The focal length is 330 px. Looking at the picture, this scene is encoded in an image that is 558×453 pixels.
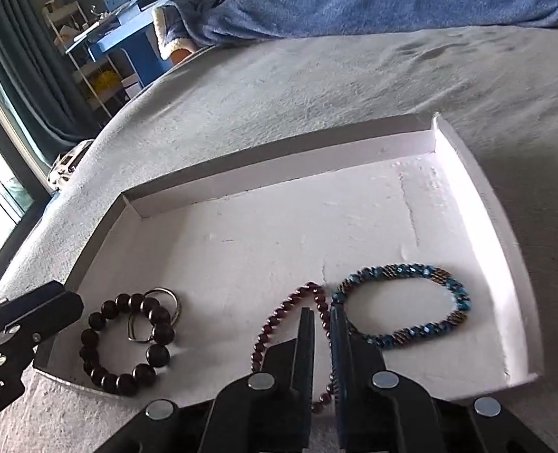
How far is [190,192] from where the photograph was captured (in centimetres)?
28.4

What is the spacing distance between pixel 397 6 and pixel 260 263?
0.71 m

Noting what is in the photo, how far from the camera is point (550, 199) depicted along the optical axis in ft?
0.52

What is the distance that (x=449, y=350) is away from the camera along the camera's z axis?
0.12m

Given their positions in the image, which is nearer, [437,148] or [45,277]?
[437,148]

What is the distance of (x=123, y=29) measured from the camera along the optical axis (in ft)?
3.96

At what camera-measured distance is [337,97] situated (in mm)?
364

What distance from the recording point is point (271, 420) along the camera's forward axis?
2.64 inches

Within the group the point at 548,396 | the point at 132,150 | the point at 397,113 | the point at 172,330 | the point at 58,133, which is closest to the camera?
the point at 548,396

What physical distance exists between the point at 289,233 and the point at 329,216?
0.03 metres

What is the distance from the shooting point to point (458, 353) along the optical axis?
0.399 feet

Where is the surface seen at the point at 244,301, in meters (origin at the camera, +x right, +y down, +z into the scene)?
(-0.021, 0.045, 0.192)

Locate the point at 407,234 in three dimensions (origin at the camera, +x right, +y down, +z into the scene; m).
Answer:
(0.075, 0.004, 0.181)

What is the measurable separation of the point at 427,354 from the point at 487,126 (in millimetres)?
219

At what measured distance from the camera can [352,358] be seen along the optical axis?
0.09 meters

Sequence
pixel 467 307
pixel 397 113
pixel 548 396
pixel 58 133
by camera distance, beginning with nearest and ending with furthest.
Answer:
pixel 548 396 → pixel 467 307 → pixel 397 113 → pixel 58 133

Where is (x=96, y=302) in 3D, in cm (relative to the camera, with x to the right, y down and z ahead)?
(-15.7, 6.2, 24.0)

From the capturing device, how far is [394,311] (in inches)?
5.91

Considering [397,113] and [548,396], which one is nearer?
[548,396]

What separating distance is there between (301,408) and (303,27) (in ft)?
2.79

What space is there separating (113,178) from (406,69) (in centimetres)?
43.7

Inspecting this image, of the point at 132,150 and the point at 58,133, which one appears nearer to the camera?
the point at 132,150

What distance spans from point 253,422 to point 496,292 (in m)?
0.13
